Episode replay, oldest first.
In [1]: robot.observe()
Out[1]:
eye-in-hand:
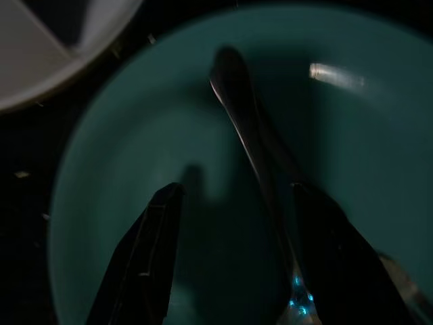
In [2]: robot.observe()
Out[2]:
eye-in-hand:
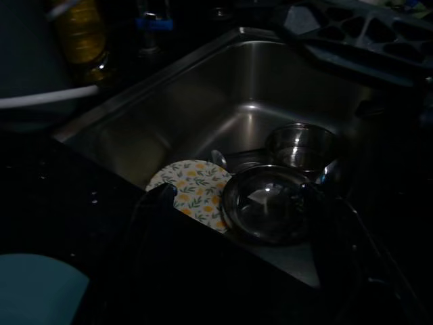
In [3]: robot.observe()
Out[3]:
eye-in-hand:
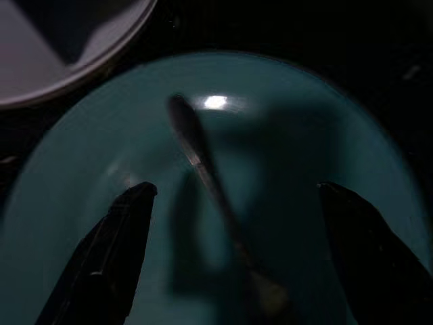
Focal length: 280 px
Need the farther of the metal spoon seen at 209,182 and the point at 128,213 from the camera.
the metal spoon seen at 209,182

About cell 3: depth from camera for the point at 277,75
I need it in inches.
about 6.7 inches

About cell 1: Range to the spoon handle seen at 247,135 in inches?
about 5.1 inches

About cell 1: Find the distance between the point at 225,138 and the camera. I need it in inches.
about 5.4 inches

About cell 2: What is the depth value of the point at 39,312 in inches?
about 7.1 inches

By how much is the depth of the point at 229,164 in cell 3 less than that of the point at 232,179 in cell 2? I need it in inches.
12.7 inches

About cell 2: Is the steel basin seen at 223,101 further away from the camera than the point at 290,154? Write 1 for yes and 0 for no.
1

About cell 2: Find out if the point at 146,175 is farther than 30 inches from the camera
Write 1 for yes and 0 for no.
0

